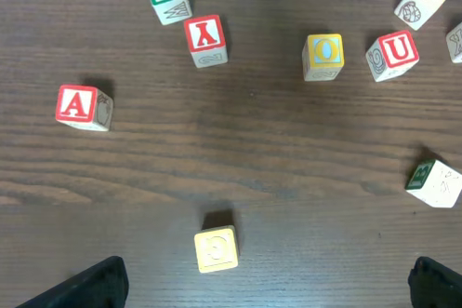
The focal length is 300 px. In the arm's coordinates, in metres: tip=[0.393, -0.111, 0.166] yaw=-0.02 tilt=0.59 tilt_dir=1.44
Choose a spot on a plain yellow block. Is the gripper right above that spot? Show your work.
Plain yellow block: pixel (216, 250)
Where the gripper would land: (251, 232)
Gap right in the image ≈ -0.028 m
Gap up in the image ≈ -0.012 m
Image right, in the arm's axes = (cos(yaw), sin(yaw)) = (cos(-0.02), sin(-0.02)) = (1.000, -0.020)
Image up, in the arm's axes = (-sin(yaw), cos(yaw)) = (0.020, 1.000)
Move = gap right · image right + gap up · image up = -0.028 · (1.000, -0.020) + (-0.012) · (0.020, 1.000) = (-0.028, -0.011) m
Goal = tip + move = (0.393, -0.111) + (-0.028, -0.011) = (0.365, -0.122) m
Distance to move = √((-0.028)² + (-0.011)²) = 0.030 m
Lined up (within 0.02 m)? 0.030 ≥ 0.02, so no
